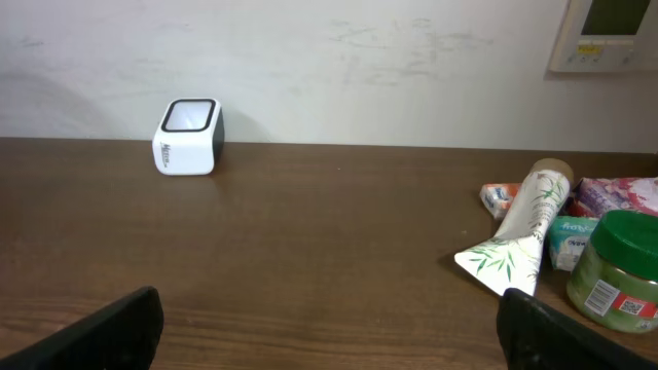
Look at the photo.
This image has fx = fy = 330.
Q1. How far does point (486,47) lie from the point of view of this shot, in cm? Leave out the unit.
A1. 54.5

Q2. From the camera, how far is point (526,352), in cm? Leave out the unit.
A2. 8.1

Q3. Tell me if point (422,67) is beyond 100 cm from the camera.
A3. no

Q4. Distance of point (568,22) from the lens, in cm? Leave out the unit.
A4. 51.4

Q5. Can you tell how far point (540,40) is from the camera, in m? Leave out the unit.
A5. 0.535

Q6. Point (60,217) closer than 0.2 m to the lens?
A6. no

